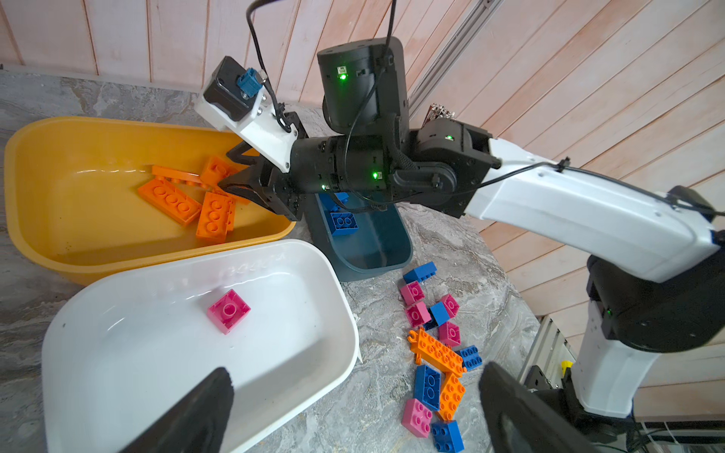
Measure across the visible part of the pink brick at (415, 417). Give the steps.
Actual size: about 4.0 cm
Edges: (403, 415), (431, 421)
Apparent size = sqrt((431 - 403)^2 + (421 - 415)^2) = 29 px
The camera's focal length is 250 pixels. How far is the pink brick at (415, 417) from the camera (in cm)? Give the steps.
Depth = focal length * actual size / apparent size = 250 * 4.0 / 29 = 34.5 cm
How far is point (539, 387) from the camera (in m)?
0.52
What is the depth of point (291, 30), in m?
0.48
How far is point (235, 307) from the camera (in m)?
0.28
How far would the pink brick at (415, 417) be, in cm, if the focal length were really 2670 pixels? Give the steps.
Depth = focal length * actual size / apparent size = 2670 * 4.0 / 29 = 368.3 cm
